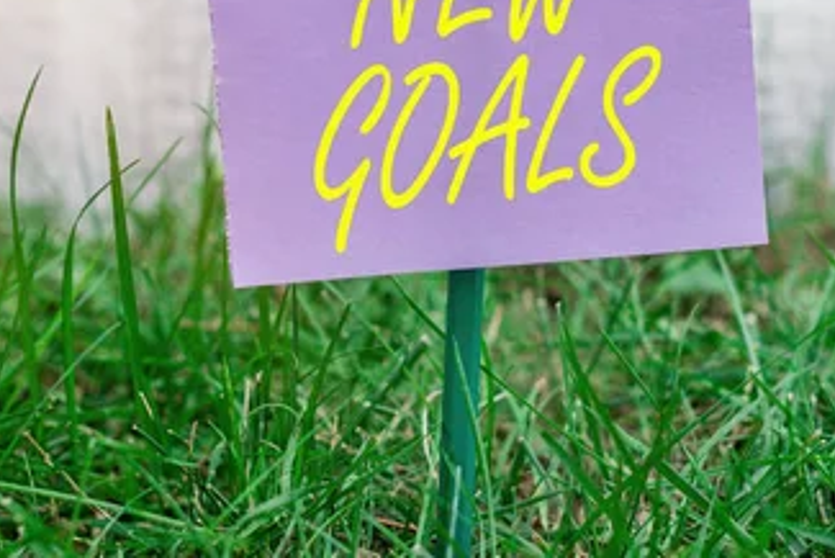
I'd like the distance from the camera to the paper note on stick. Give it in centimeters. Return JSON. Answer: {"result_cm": 57.5}
